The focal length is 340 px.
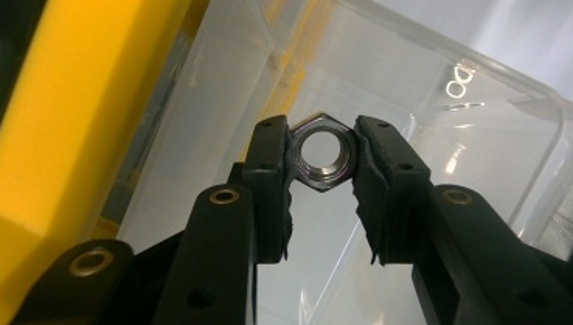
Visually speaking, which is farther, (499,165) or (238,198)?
(499,165)

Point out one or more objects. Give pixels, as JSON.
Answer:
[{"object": "steel hex nut", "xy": [325, 150]}]

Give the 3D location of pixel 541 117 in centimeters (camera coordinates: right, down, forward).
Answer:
(26.6, -4.7, 33.9)

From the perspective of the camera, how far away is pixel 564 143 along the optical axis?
0.340 meters

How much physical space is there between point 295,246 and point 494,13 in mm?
320

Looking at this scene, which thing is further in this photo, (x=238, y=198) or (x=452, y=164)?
(x=452, y=164)

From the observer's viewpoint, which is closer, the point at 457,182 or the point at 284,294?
the point at 457,182

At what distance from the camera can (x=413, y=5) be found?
1.104ft

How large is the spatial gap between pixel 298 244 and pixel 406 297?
0.134 meters

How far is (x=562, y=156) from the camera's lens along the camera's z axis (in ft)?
1.121

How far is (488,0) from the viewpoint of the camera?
330 millimetres

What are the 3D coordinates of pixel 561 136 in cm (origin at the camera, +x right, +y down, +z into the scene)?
(28.9, -2.8, 33.9)

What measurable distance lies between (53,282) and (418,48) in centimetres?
36.0

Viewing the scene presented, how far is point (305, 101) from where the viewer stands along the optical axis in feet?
1.167

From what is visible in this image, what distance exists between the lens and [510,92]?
33.9 cm

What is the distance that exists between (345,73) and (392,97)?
2.15 inches

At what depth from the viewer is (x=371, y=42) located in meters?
0.344

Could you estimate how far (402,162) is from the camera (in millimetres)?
86
